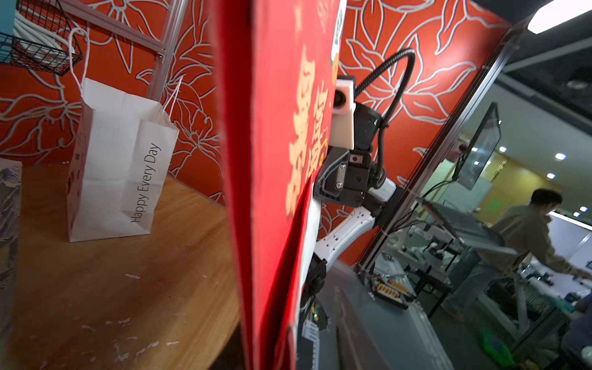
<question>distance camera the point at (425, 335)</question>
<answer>70.5 centimetres</answer>
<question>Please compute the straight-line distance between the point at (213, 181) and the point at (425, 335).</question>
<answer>94.8 centimetres</answer>
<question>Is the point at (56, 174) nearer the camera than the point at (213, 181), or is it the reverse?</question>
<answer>the point at (56, 174)</answer>
